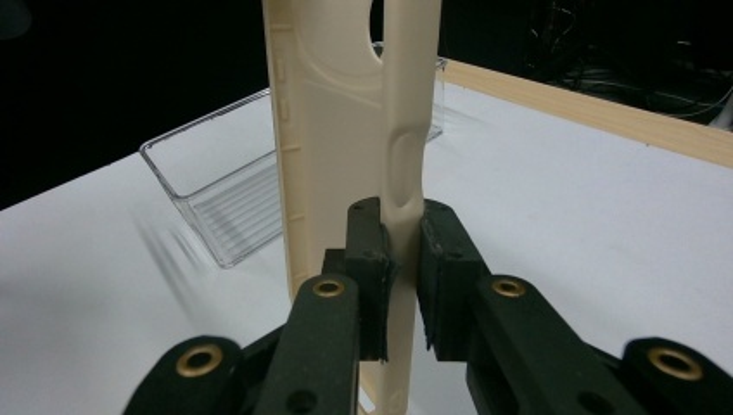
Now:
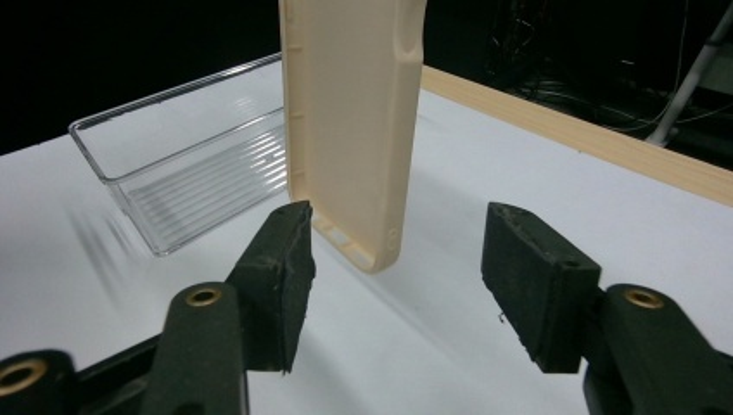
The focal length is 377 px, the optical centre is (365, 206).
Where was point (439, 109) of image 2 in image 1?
[485, 108]
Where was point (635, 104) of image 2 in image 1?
[694, 87]
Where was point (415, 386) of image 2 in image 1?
hidden
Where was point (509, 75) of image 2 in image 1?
[550, 66]
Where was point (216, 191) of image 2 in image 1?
[273, 202]
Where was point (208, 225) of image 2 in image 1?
[268, 236]
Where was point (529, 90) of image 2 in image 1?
[572, 81]
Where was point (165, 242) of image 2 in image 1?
[229, 255]
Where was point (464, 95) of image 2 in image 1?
[511, 93]
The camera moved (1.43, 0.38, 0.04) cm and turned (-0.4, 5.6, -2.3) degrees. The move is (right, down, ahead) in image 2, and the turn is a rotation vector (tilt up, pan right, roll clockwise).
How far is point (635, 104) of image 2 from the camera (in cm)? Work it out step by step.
Match in image 1: (694, 87)
Lens distortion: small
Without the rotation = (694, 87) rotated by (0.4, -5.6, 2.3) degrees = (639, 105)
Disparity in x = 639 - 635 = 4 px, too small to triangulate
Depth by eye ≈ 163.7 cm
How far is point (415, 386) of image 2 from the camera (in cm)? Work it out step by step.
Match in image 1: hidden, so can't triangulate
Depth by eye ≈ 19.9 cm
